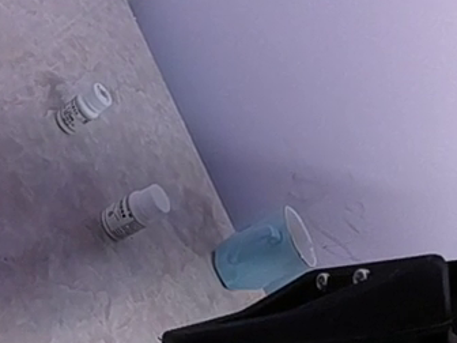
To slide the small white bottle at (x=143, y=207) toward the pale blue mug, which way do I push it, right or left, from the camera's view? right
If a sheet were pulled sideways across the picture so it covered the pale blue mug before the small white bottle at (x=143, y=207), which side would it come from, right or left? right
